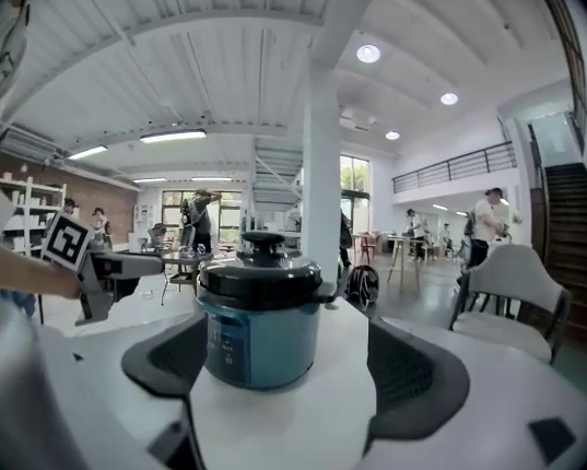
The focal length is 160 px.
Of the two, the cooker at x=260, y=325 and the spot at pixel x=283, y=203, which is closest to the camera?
The cooker at x=260, y=325.
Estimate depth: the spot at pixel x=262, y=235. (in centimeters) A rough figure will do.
31 centimeters.
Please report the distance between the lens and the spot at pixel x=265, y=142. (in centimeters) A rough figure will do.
142 centimeters.
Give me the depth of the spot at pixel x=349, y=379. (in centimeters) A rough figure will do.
26 centimeters.
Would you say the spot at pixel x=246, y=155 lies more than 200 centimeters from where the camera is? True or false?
True.
